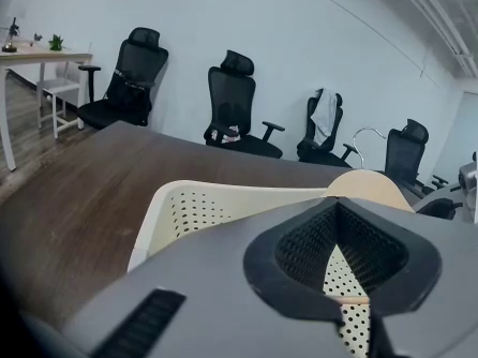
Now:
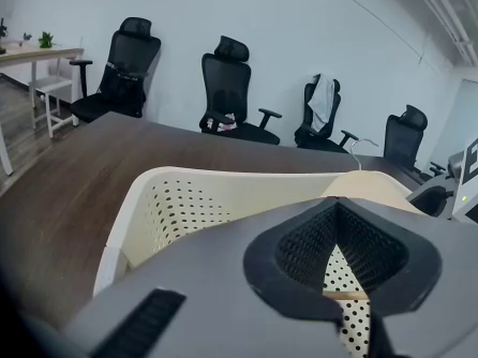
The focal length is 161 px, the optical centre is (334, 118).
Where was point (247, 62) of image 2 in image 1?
[251, 76]
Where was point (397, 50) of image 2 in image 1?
[398, 65]
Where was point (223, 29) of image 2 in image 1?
[228, 43]
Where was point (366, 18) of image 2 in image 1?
[367, 34]
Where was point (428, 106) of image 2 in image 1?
[429, 119]
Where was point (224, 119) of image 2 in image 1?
[228, 131]
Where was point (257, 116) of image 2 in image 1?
[261, 128]
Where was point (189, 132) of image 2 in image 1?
[195, 144]
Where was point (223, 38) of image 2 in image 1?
[229, 52]
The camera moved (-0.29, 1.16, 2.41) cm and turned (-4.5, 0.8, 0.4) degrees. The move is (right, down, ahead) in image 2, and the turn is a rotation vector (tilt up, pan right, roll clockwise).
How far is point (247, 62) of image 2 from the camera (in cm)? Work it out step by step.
In image 1: (251, 76)
Lens distortion: too large to triangulate
Depth: about 143.2 cm
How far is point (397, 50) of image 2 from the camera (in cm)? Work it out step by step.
In image 1: (398, 65)
Lens distortion: too large to triangulate
Depth: about 222.3 cm
